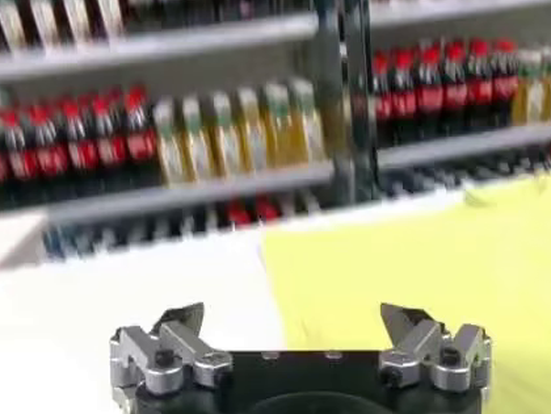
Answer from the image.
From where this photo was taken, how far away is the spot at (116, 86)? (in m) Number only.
1.015
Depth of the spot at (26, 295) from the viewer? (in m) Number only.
0.410
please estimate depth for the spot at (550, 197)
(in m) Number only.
0.501
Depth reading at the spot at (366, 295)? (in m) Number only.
0.367
